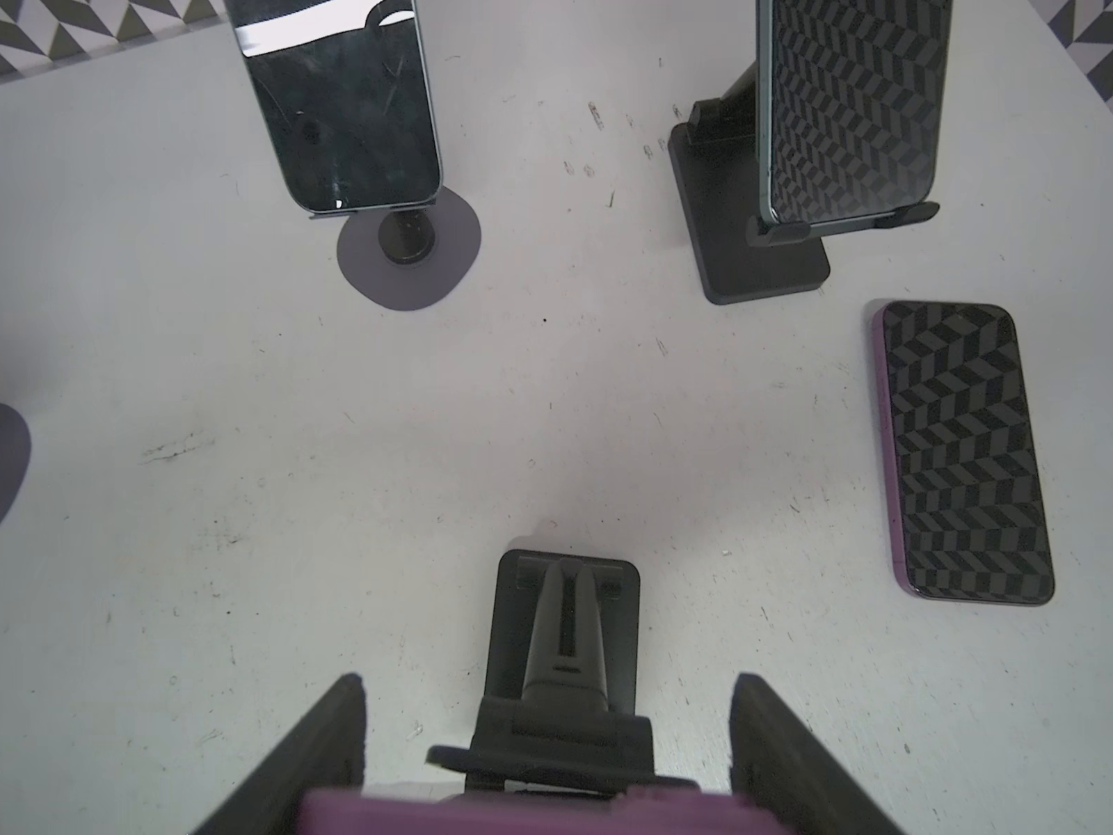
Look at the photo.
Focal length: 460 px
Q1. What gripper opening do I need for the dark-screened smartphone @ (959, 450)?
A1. 7.3 cm

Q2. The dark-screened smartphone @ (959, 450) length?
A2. 14.5 cm

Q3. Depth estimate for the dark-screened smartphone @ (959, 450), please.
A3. 23.4 cm

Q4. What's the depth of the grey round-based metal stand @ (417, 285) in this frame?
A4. 27.4 cm

